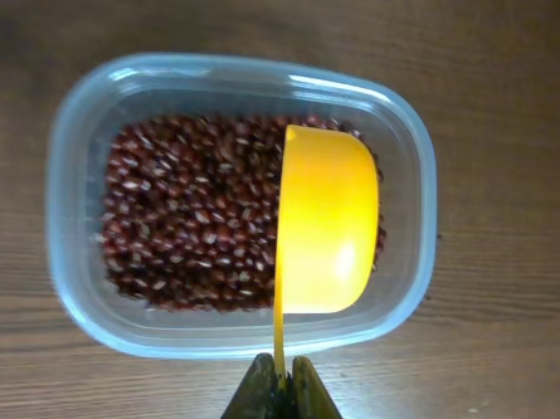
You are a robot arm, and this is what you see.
viewer distance to the bowl seen at (146, 86) = 156 millimeters
side shift to align with the bowl seen at (146, 86) = 54 millimeters left
Cam view up-or-down from the tool axis for the bowl seen at (146, 86) = Up
